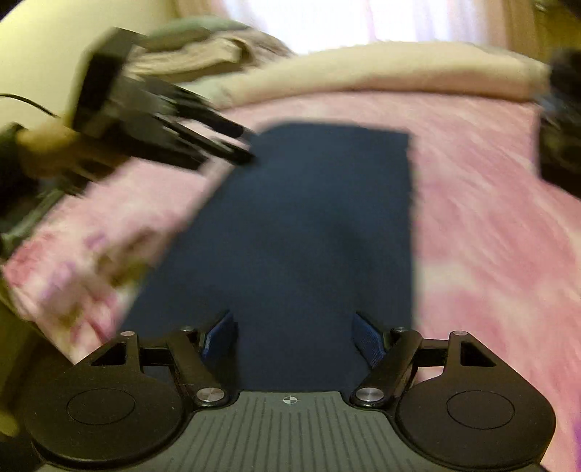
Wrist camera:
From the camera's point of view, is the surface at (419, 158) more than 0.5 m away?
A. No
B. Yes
A
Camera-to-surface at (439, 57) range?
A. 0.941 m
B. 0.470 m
B
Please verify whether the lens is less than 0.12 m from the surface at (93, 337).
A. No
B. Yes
A
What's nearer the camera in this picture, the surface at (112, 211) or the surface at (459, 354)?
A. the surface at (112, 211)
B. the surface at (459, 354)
B
